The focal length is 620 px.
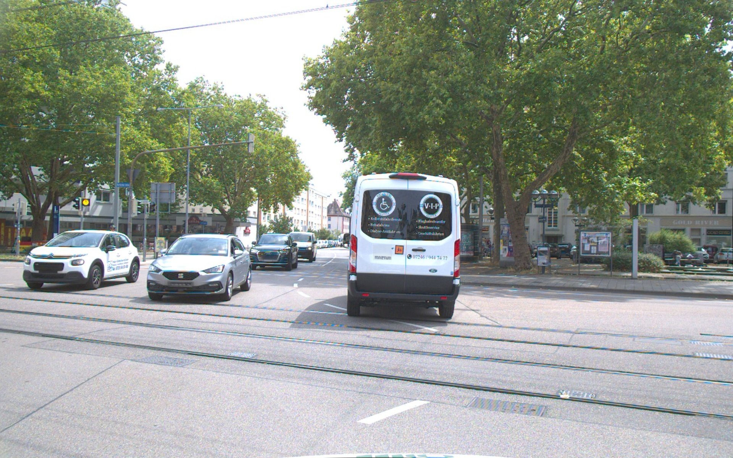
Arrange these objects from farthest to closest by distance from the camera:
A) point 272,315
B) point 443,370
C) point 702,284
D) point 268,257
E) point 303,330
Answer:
point 268,257 > point 702,284 > point 272,315 > point 303,330 > point 443,370

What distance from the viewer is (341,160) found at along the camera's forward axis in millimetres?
43020

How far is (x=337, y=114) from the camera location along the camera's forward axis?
29531 mm

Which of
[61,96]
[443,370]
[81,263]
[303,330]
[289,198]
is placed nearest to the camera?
[443,370]

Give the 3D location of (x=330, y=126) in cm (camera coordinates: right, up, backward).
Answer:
(-201, 453, -2953)

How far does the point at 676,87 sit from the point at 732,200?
50.1 meters

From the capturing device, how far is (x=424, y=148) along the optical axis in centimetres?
4726

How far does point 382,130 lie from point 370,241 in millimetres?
26435

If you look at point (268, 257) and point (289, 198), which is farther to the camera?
point (289, 198)

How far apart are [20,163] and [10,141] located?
1556mm

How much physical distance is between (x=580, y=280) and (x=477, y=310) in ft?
42.5

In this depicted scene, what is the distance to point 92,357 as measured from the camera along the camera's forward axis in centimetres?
733

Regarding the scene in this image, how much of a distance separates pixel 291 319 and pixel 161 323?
2174 mm

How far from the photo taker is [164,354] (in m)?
7.57

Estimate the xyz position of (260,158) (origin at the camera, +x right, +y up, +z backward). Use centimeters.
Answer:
(-1189, 674, -6573)

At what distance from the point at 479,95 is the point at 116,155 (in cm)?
3128

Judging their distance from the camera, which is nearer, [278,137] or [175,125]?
[175,125]

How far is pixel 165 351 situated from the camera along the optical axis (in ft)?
25.6

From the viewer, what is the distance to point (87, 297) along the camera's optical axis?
14.1m

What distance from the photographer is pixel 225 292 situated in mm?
13629

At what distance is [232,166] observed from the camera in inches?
2690

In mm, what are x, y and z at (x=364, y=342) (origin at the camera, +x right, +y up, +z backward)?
(-111, -1568, -8687)

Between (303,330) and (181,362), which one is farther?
(303,330)
